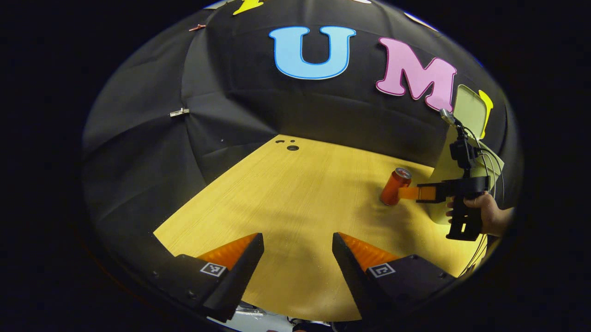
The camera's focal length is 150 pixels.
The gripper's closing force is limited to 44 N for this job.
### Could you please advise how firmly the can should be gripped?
Gently, to avoid denting it.

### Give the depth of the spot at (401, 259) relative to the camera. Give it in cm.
about 6.5 cm

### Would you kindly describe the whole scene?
A light wooden table stands in front of a dark backdrop decorated with large colourful letters. A red can is on the table, and a hand on the right holds a black device with an orange tip close to it. Two orange and black gripper fingers reach in from the bottom of the view.

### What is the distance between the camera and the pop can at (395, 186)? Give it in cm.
about 32.5 cm

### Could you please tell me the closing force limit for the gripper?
The closing force limit is 44 N.

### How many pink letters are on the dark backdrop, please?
One.

